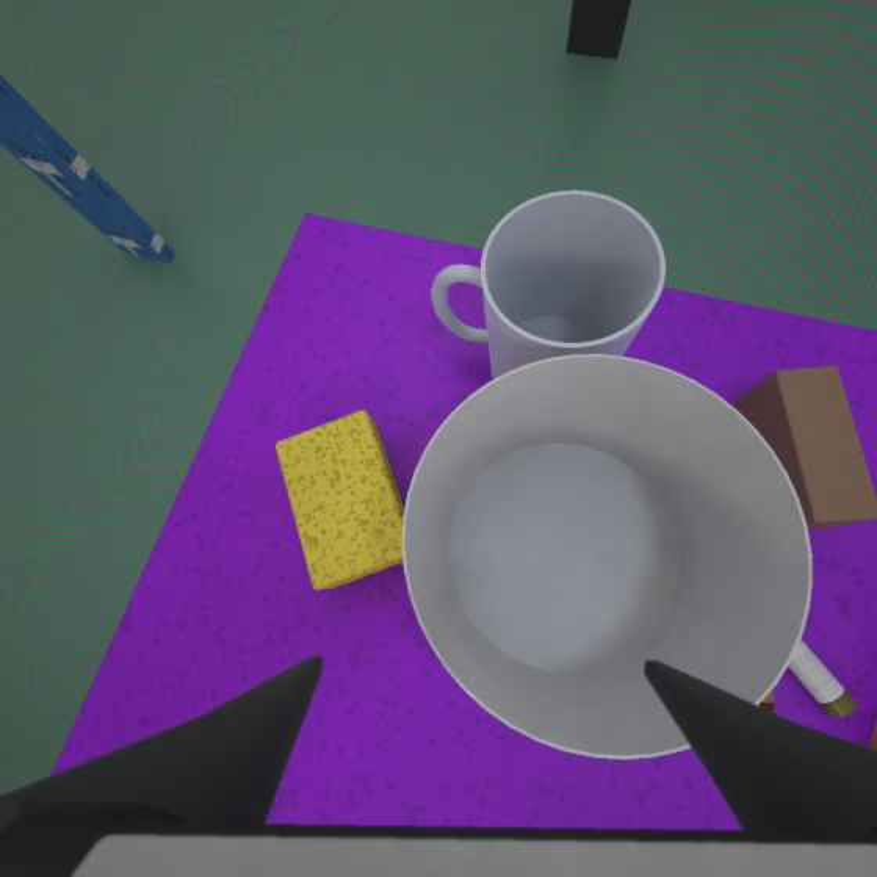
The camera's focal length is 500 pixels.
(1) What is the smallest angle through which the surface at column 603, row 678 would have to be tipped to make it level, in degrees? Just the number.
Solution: 86
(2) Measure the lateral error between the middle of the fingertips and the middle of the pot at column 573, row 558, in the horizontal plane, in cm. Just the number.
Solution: 6.0
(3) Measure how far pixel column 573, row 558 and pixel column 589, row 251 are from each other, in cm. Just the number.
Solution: 20.2
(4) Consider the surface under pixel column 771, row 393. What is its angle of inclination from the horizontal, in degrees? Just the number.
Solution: 90
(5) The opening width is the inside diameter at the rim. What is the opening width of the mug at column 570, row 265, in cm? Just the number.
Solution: 9.0
